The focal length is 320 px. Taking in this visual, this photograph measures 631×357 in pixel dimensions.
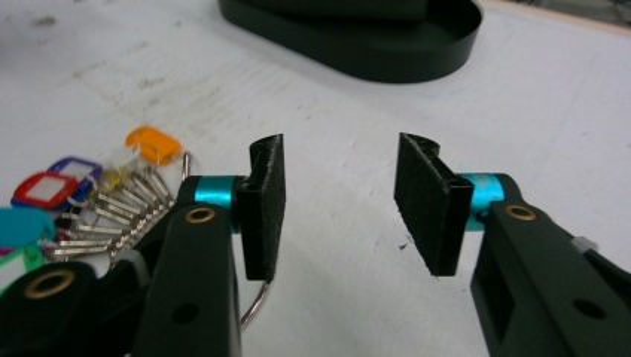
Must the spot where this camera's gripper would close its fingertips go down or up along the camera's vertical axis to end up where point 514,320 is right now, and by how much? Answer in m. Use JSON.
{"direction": "down", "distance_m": 0.021}

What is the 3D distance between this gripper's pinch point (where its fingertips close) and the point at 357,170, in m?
0.096

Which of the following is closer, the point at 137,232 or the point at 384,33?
the point at 137,232

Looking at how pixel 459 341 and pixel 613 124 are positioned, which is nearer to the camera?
pixel 459 341

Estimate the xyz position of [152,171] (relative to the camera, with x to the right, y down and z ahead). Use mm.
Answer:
(-102, -4, 202)

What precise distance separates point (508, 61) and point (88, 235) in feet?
1.115

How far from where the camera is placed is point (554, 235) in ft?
0.223

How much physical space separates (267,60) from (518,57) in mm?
227

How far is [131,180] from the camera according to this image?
0.636ft

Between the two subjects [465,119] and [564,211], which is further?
[465,119]

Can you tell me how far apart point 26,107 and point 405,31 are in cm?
34.3

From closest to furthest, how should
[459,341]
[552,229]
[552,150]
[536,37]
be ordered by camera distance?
[552,229]
[459,341]
[552,150]
[536,37]

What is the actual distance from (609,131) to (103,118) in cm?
37.0

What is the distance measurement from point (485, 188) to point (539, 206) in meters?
0.130

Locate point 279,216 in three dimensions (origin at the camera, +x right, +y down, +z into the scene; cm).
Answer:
(-1.1, 1.2, 9.7)

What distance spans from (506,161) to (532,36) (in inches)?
7.42

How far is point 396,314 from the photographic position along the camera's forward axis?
148 millimetres

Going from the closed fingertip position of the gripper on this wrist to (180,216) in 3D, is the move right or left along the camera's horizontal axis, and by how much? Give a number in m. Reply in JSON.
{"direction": "left", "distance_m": 0.039}

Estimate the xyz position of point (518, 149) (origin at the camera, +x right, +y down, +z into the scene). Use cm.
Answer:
(13.5, -1.9, 21.4)

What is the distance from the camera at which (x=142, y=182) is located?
0.195 metres

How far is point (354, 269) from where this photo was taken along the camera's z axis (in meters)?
0.163

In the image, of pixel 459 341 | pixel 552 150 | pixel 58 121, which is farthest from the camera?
pixel 58 121

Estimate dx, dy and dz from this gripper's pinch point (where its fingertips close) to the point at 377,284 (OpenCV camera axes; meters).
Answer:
(0.021, 0.046, 0.045)

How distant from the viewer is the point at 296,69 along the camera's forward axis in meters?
0.285

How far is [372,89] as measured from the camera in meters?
0.261

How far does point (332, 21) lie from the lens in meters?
0.344

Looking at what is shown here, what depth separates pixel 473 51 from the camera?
0.297m
